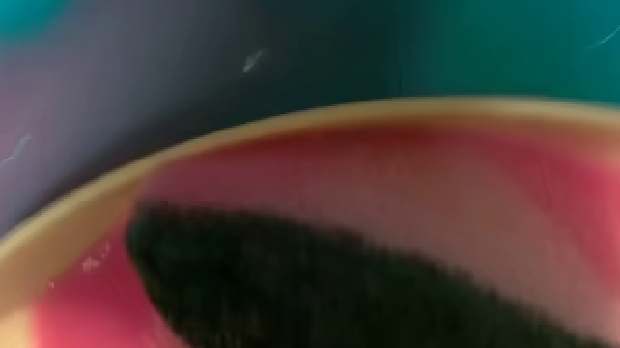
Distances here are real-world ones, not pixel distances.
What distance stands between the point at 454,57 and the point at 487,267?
28 millimetres

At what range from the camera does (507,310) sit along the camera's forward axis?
0.276ft

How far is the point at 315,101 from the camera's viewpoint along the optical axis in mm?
85

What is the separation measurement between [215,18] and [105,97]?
2.0 centimetres

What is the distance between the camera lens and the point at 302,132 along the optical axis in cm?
8.6

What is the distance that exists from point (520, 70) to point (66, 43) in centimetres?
6.3

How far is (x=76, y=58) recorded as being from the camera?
0.294 ft

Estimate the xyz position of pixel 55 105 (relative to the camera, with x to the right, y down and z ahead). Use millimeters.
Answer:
(-38, -10, 92)

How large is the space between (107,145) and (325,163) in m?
0.033

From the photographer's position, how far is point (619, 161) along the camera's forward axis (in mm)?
83

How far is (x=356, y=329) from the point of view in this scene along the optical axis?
0.083 metres

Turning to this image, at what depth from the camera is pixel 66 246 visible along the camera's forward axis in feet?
0.313

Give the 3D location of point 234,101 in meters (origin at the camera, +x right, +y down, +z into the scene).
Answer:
(-0.011, -0.010, 0.087)

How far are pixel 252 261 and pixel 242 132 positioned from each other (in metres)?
0.018

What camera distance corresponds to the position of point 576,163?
84mm

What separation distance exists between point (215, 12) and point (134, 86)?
16mm

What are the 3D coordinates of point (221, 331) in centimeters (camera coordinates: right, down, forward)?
(-1.2, 2.2, 8.7)

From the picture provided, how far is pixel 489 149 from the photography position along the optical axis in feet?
0.276
